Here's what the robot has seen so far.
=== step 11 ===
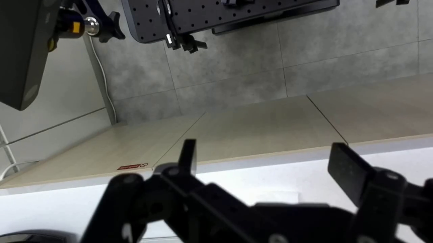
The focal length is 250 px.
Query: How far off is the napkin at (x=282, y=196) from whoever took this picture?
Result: approximately 51.0 centimetres
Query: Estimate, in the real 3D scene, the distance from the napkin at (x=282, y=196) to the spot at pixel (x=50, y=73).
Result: approximately 108.4 centimetres
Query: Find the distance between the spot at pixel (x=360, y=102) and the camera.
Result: approximately 85.8 centimetres
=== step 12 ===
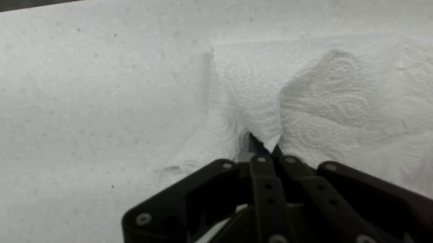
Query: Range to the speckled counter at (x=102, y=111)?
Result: approximately 17.3 centimetres
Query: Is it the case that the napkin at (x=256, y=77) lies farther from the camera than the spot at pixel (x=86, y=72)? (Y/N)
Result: N
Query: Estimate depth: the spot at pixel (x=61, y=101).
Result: approximately 17.3 centimetres
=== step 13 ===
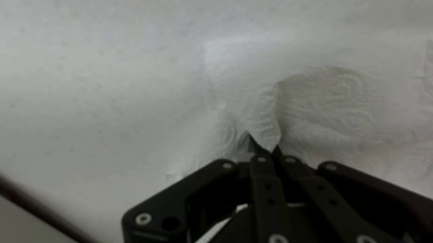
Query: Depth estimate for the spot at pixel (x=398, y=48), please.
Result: approximately 13.1 centimetres
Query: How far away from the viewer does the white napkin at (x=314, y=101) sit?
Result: approximately 14.7 centimetres
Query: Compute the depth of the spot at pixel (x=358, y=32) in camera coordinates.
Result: approximately 12.6 centimetres
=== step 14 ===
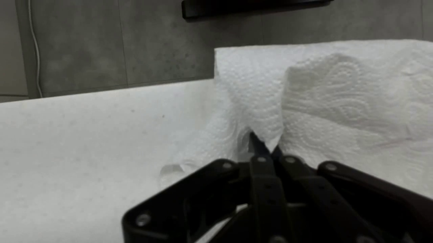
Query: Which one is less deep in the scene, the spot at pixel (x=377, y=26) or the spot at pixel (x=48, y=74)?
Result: the spot at pixel (x=377, y=26)
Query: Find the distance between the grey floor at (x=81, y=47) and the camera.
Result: approximately 110.8 centimetres
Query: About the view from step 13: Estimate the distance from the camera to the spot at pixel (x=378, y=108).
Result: approximately 14.6 centimetres
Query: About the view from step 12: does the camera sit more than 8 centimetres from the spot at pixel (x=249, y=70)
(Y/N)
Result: Y
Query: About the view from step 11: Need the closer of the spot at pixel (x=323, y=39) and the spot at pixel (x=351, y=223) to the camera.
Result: the spot at pixel (x=351, y=223)
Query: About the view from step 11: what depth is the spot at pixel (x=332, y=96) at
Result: approximately 107.4 centimetres
